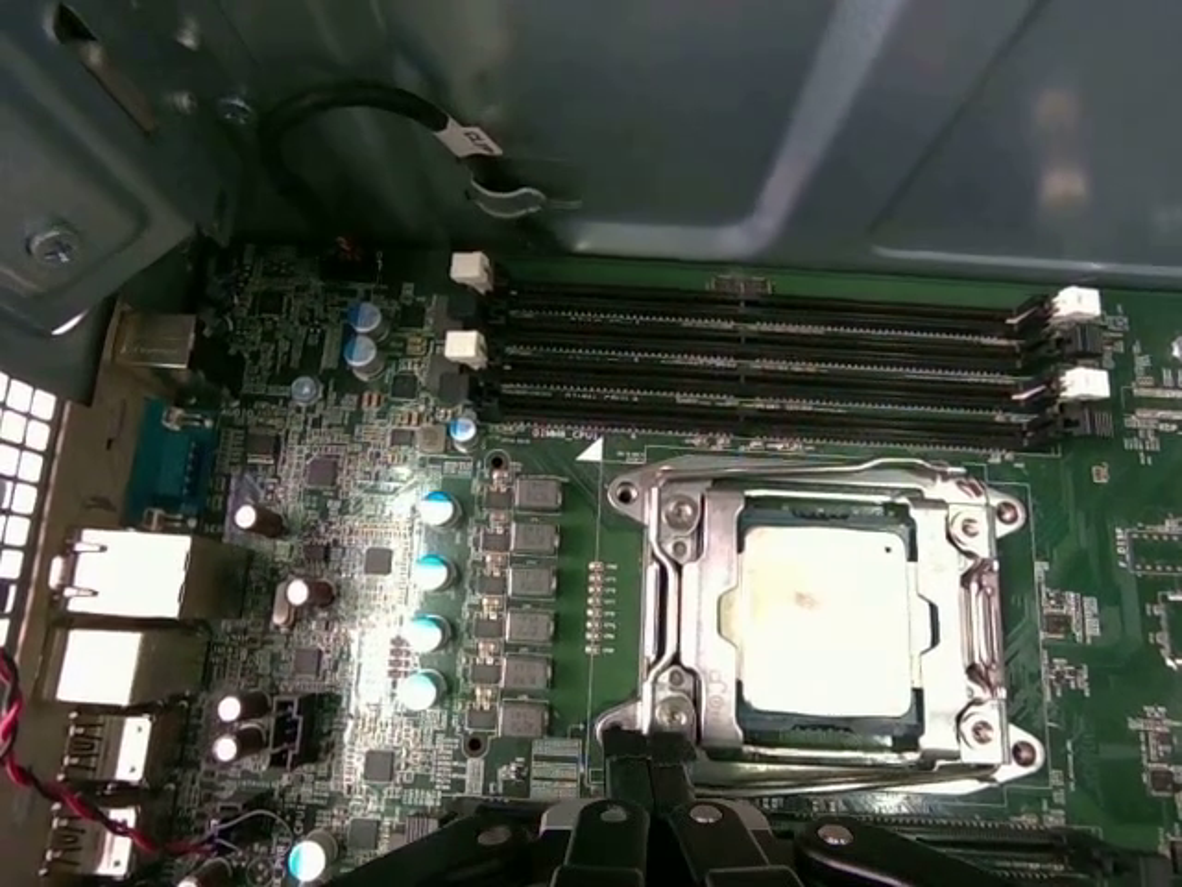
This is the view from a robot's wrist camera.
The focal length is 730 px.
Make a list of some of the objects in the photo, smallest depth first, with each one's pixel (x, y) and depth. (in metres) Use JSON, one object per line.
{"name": "cylindrical capacitor", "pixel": [233, 708], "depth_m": 0.156}
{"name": "cylindrical capacitor", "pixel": [248, 740], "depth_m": 0.158}
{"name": "cylindrical capacitor", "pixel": [422, 690], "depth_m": 0.161}
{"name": "cylindrical capacitor", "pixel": [300, 592], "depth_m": 0.163}
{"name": "cylindrical capacitor", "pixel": [427, 632], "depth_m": 0.164}
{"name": "cylindrical capacitor", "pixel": [253, 518], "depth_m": 0.165}
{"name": "cylindrical capacitor", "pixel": [433, 573], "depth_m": 0.167}
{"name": "cylindrical capacitor", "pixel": [438, 509], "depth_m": 0.170}
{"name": "cylindrical capacitor", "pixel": [464, 433], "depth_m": 0.173}
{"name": "green motherboard", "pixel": [366, 529], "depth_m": 0.177}
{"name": "cylindrical capacitor", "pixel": [361, 353], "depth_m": 0.178}
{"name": "cylindrical capacitor", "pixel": [366, 318], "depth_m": 0.180}
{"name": "cylindrical capacitor", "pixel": [305, 390], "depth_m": 0.182}
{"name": "black RAM slot", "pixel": [575, 413], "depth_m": 0.183}
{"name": "black RAM slot", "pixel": [920, 392], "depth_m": 0.184}
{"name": "black RAM slot", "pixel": [748, 344], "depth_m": 0.186}
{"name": "black RAM slot", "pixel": [545, 298], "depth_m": 0.186}

